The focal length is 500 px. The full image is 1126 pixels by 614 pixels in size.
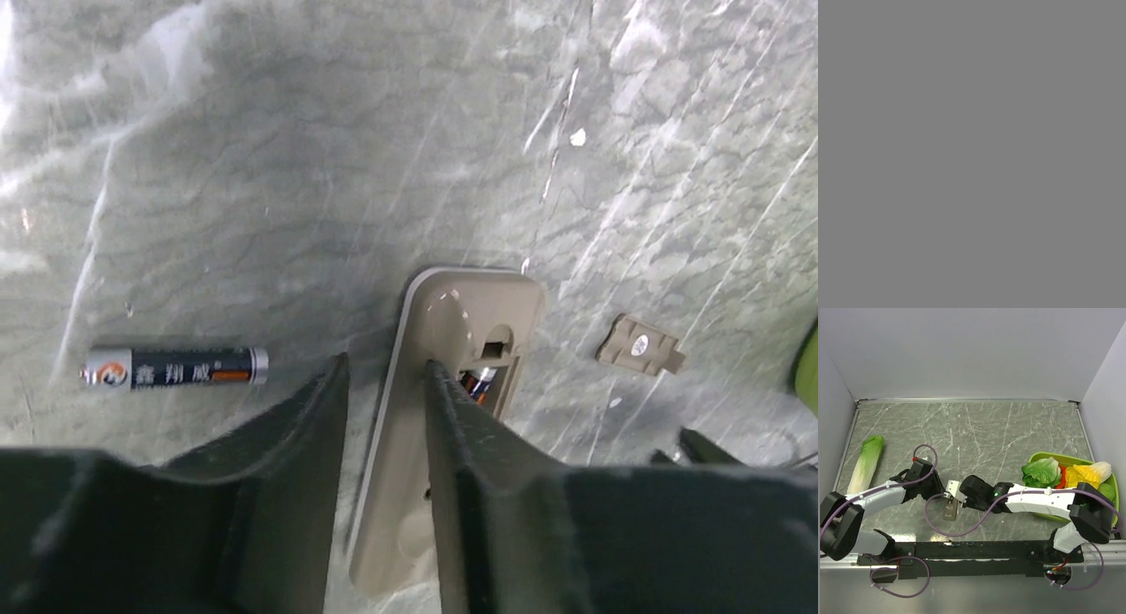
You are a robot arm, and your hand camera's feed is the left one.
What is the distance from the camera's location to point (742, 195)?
226 millimetres

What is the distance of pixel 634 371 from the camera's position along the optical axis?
24.6 centimetres

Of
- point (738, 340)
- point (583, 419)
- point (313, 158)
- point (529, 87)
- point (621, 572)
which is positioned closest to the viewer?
point (621, 572)

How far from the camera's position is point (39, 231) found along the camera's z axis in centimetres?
10.4

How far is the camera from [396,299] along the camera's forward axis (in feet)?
0.516

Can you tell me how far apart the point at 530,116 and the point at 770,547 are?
5.61 inches

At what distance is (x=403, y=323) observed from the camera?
6.17 inches

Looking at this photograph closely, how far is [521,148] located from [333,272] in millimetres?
70

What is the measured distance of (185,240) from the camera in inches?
4.69

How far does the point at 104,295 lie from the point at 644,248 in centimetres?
19.4

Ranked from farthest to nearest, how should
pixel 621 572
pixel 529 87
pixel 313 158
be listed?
pixel 529 87 > pixel 313 158 > pixel 621 572

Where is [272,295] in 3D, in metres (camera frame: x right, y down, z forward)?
(-0.037, -0.004, 0.136)

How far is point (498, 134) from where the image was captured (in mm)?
149

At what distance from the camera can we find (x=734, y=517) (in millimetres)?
32

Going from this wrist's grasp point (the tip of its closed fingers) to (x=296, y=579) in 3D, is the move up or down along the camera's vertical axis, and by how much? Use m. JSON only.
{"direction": "down", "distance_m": 0.026}

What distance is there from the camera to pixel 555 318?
199 millimetres

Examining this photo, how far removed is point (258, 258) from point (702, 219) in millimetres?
193

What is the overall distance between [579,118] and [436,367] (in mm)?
95

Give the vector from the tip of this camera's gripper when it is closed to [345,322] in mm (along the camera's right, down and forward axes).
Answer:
(-13, -14, 2)

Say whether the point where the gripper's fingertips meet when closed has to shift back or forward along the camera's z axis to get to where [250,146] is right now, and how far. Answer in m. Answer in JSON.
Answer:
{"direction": "back", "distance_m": 0.032}

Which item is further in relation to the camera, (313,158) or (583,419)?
(583,419)

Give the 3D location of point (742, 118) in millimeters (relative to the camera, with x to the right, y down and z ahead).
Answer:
(137, -78, 202)

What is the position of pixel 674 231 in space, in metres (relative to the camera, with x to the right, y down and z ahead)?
(0.114, -0.033, 0.213)

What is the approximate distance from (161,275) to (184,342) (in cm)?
1.9

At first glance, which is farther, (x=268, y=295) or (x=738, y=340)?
(x=738, y=340)

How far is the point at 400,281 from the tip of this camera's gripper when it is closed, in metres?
0.027
